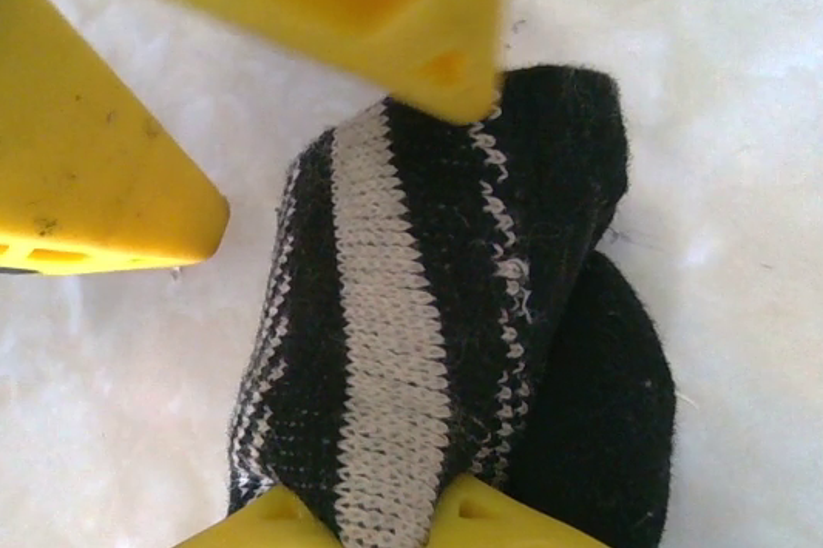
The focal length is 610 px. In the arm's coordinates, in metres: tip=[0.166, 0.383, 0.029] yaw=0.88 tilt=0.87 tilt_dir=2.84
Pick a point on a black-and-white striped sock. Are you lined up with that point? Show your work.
Black-and-white striped sock: pixel (402, 329)
Going straight down, the gripper lands at: (413, 514)
Offset right in the image: about 0.016 m
Offset up in the image: about 0.023 m
Image right, in the arm's axes = (cos(yaw), sin(yaw)) = (cos(0.88), sin(0.88)) = (0.637, 0.771)
Image up, in the arm's axes = (-sin(yaw), cos(yaw)) = (-0.771, 0.637)
Move = offset right * image right + offset up * image up = 0.016 * (0.637, 0.771) + 0.023 * (-0.771, 0.637) = (-0.008, 0.027) m
New position = tip + move = (0.166, 0.383) + (-0.008, 0.027) = (0.158, 0.410) m
Distance to move = sqrt((-0.008)^2 + 0.027^2) = 0.028 m
Lined up (within 0.02 m)? 0.028 >= 0.02, so no
